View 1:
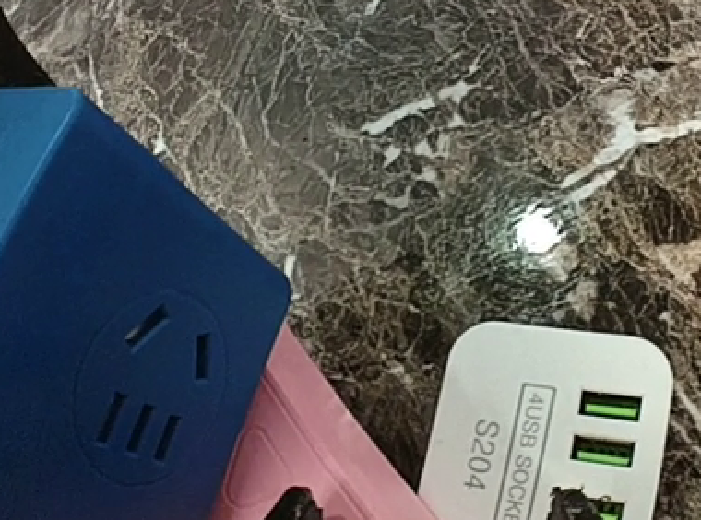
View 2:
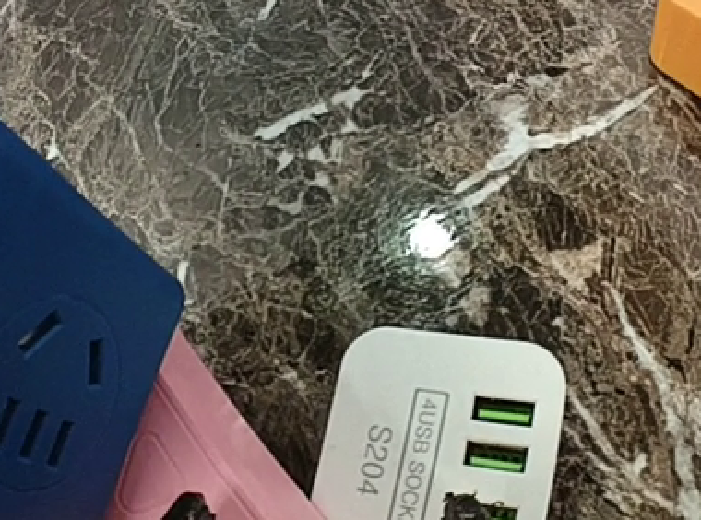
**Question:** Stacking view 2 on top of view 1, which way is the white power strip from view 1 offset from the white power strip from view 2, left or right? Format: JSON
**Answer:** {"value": "right"}

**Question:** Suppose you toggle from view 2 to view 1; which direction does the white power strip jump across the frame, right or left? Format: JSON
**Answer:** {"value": "right"}

